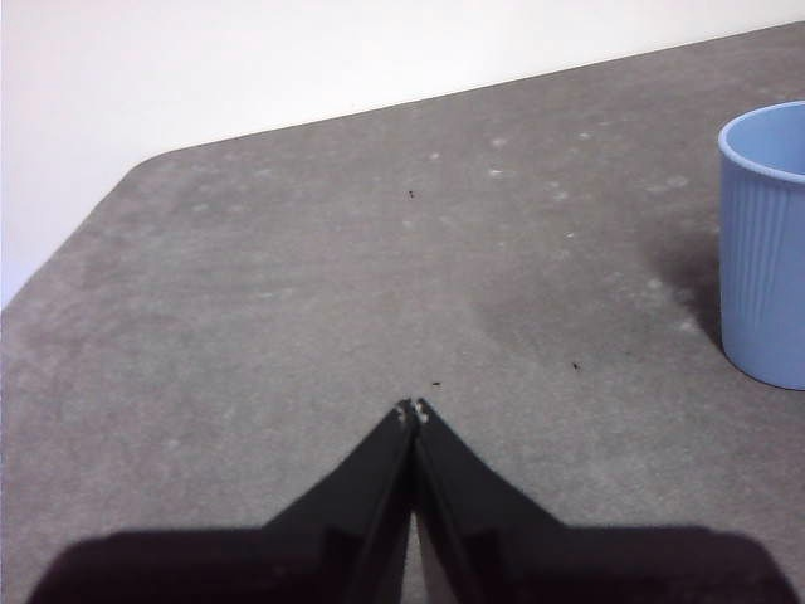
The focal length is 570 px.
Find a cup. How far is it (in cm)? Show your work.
Pixel: (761, 145)
Edges: (761, 108), (761, 380)
Apparent size = 380 - 108 = 272 px
True size ~ 12.1 cm
Depth = focal length * true size / apparent size = 570 * 12.1 / 272 = 25.4 cm
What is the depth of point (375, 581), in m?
0.09
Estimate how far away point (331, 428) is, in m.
0.29
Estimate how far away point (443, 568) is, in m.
0.09
